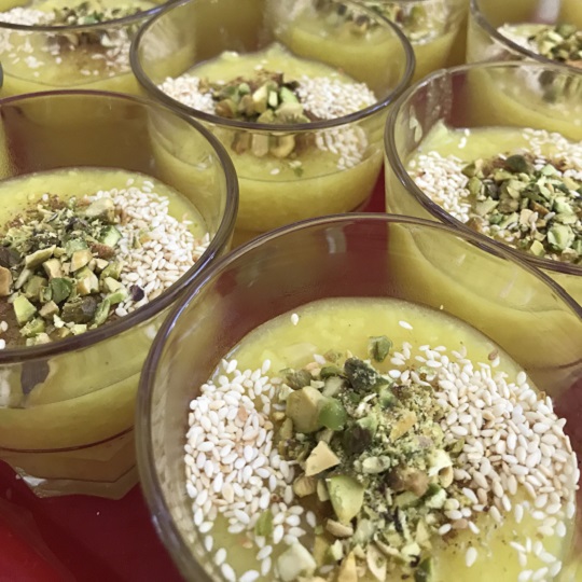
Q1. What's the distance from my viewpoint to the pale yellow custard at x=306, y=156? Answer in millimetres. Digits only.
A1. 271

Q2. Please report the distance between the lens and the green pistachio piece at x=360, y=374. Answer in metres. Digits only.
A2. 0.207

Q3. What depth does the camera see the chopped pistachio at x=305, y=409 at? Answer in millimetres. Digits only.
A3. 200

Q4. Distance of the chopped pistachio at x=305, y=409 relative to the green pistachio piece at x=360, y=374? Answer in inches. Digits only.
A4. 0.6

